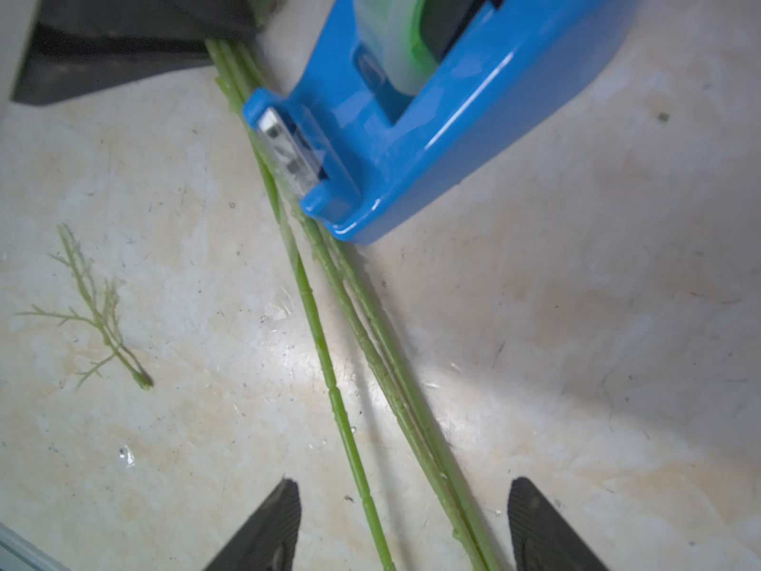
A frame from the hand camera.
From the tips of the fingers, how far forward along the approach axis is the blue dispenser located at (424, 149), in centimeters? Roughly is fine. That'd be 4 centimeters.
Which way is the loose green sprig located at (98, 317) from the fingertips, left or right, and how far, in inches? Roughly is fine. Something like 7 inches to the left.
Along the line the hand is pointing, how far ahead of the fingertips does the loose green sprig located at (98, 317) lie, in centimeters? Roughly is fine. It's 10 centimeters.
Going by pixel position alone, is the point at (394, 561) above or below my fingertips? The point at (394, 561) appears below the fingertips in the image.
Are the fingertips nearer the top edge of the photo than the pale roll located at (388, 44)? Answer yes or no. No.
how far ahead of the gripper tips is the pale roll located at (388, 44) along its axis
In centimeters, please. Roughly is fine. 3 centimeters along the approach axis.
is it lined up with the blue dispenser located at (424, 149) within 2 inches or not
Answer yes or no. No.
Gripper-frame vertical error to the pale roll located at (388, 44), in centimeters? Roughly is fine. You'd move 10 centimeters up.
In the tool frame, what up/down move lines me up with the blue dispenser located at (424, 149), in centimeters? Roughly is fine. It's 8 centimeters up in the gripper's frame.
